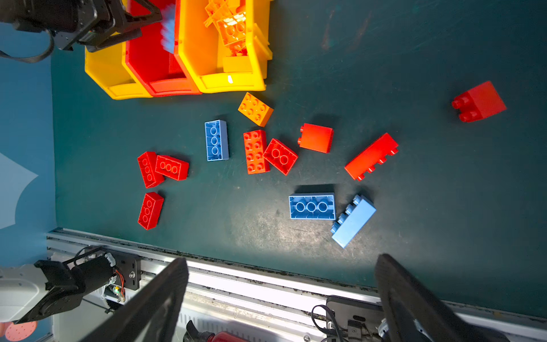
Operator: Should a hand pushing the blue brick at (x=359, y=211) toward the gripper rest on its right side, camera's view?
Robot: yes
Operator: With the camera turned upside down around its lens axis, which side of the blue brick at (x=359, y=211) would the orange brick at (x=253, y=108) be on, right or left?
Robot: right
